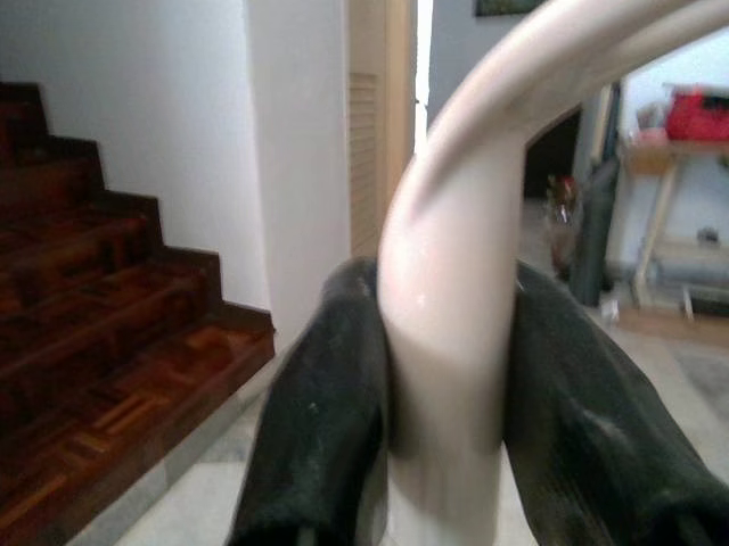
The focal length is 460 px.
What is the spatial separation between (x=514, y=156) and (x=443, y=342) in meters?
0.028

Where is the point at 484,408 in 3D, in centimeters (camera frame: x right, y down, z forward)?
(1.9, 2.2, 7.1)

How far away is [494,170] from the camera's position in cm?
6.1

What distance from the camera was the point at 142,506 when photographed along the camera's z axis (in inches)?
39.21

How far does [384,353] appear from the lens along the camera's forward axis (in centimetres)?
6.8

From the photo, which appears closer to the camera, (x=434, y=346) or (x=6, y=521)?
(x=434, y=346)

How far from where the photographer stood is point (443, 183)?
61mm

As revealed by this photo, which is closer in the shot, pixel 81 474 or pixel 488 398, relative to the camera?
pixel 488 398

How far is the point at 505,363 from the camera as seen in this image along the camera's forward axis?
0.070 metres

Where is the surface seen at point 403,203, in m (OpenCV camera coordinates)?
(0.005, -0.009, 0.066)

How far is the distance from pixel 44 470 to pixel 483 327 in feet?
3.742

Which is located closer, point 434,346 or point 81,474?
point 434,346

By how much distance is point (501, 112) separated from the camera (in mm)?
58

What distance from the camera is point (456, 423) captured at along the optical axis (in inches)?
2.84

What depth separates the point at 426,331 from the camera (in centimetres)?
6.7

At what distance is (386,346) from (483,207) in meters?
0.026

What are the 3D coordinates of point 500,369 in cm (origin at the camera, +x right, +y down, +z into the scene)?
(2.0, 1.6, 6.9)

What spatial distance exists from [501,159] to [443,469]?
0.051 meters

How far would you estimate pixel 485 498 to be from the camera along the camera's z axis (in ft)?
0.268

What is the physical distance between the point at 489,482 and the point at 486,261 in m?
0.043

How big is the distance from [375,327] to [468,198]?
24 mm
